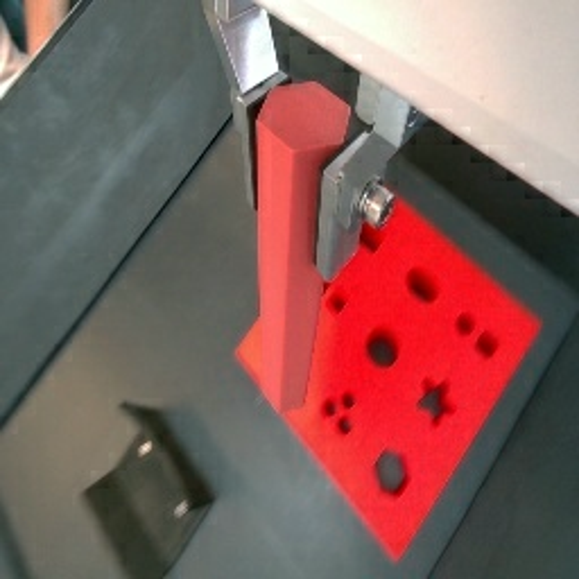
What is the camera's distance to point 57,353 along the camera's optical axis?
0.515m

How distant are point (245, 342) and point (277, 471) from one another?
0.121 meters

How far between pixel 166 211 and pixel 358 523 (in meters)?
0.415

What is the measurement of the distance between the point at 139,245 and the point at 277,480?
0.327 metres

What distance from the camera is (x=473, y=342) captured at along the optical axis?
1.191 feet

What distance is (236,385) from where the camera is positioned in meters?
0.452

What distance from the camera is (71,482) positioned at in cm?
46.3

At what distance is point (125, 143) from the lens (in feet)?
1.654

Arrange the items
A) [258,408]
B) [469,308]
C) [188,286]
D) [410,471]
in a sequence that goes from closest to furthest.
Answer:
[410,471]
[469,308]
[258,408]
[188,286]

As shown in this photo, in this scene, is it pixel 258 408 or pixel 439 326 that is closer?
pixel 439 326

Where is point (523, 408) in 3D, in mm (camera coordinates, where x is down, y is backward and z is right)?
(98, -385, 265)

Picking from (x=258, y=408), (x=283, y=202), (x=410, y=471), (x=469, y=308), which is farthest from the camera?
(x=258, y=408)

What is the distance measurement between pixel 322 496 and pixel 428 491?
0.119 metres

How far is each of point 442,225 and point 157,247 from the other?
1.309 ft

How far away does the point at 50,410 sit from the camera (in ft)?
1.623

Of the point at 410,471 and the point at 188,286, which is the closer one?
the point at 410,471

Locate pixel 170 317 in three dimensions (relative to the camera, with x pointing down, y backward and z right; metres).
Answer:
(0.030, -0.493, -0.157)

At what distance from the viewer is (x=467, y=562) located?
0.341m

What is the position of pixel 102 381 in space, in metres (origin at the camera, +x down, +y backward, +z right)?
(0.096, -0.490, -0.252)

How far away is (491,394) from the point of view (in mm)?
347

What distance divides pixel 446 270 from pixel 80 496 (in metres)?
0.500

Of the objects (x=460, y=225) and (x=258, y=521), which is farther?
(x=460, y=225)

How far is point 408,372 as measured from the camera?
368mm
